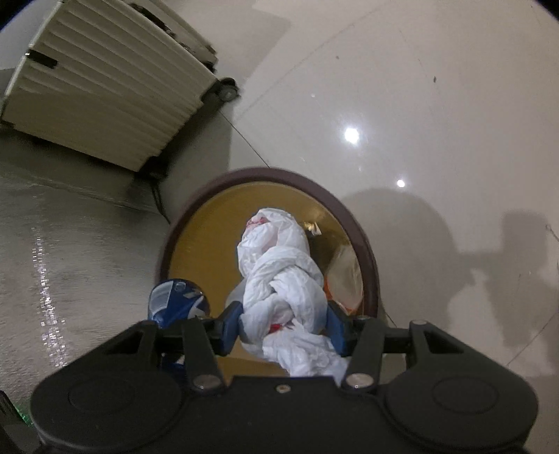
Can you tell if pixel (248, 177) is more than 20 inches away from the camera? no
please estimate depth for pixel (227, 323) From the viewpoint of this photo, pixel (227, 323) is 4.2 inches away.
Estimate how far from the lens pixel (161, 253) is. Pixel (161, 253) lies at roughly 10.7 inches from the camera.
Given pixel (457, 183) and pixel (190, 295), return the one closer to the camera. Comparing pixel (457, 183) with pixel (190, 295), the nearer to the camera is pixel (190, 295).
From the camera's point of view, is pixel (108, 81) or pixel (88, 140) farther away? Comparing pixel (88, 140) with pixel (108, 81), the object at greater depth is pixel (88, 140).
